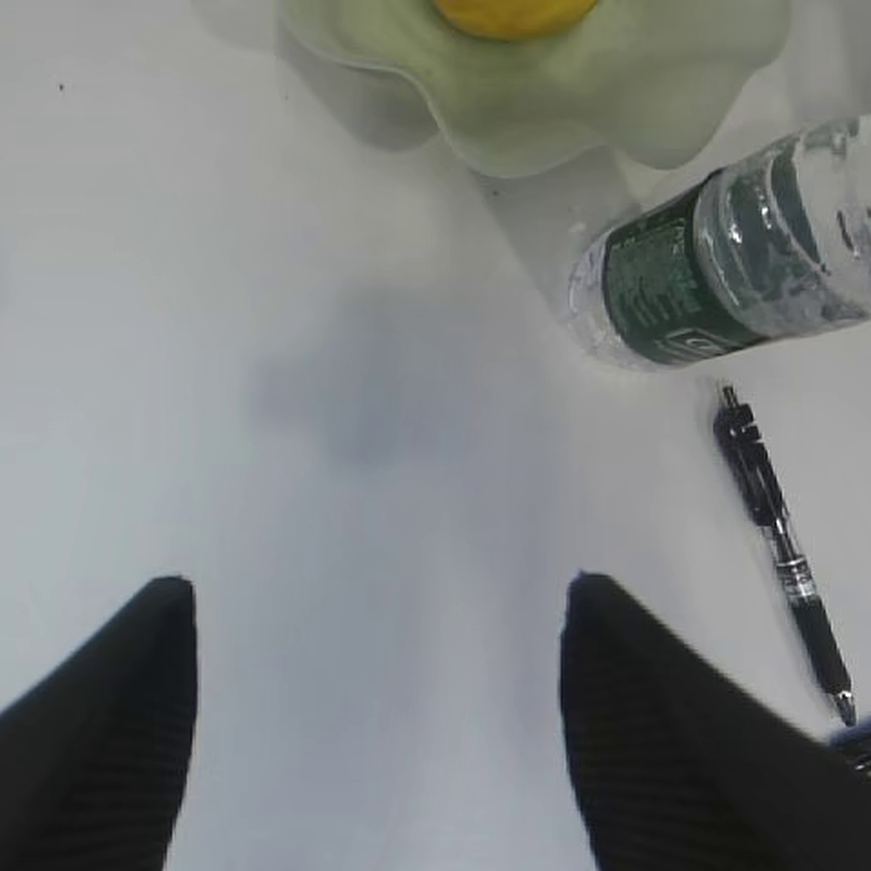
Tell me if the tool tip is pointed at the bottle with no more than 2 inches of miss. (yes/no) no
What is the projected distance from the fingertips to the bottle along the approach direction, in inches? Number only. 6.0
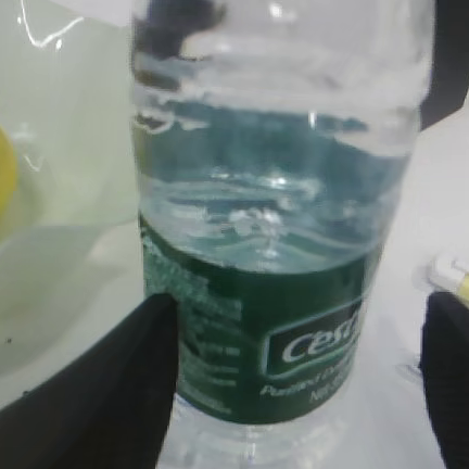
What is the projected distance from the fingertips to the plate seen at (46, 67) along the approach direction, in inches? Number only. 6.1
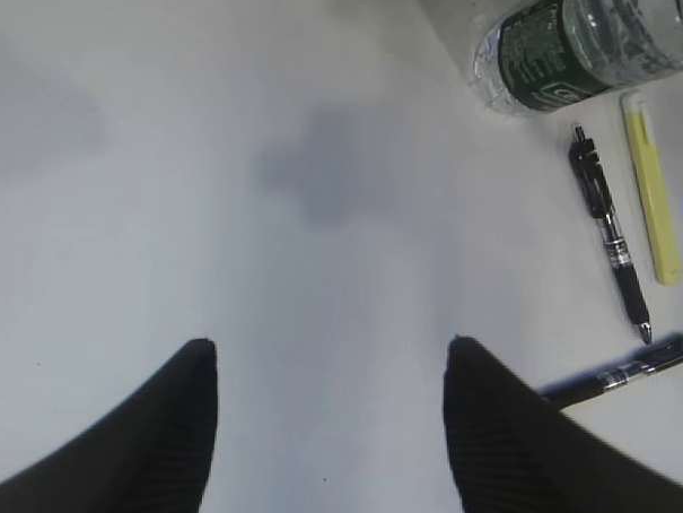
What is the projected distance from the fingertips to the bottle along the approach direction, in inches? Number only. 6.0
